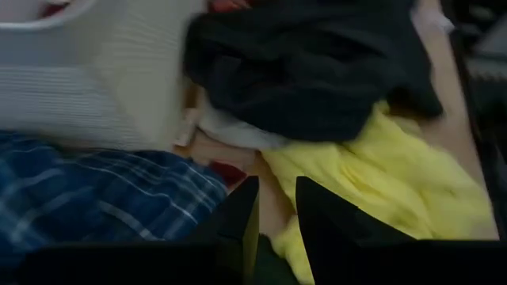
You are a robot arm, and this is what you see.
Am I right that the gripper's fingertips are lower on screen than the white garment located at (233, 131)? yes
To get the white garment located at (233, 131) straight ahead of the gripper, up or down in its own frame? down
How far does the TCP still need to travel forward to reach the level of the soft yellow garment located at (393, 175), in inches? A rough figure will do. about 4 in
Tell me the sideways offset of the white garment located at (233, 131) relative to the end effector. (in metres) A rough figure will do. 0.04 m to the left
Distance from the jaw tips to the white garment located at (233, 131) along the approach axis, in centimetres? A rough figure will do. about 20 cm
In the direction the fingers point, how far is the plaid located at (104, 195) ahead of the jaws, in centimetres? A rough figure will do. about 5 cm
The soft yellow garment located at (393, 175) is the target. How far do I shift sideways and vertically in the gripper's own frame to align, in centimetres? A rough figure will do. 12 cm to the right, 5 cm down
